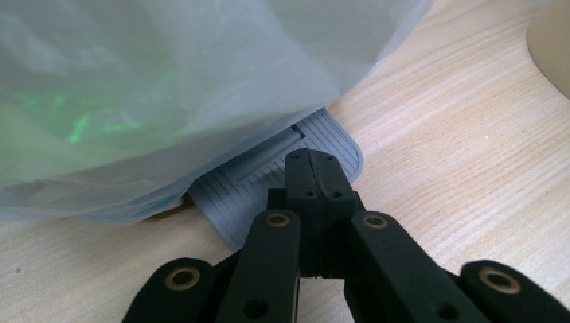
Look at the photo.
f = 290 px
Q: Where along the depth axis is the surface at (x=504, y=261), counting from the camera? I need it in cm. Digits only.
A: 11.5
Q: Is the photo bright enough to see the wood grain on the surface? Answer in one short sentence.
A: Yes, the light is bright enough for the wood grain to show clearly.
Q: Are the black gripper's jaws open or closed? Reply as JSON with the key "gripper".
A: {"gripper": "closed"}
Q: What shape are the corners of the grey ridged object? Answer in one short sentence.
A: Its visible corners are rounded.
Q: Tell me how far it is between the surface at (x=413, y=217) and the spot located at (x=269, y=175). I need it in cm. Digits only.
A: 6.3
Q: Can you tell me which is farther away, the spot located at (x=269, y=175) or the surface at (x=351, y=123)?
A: surface at (x=351, y=123)
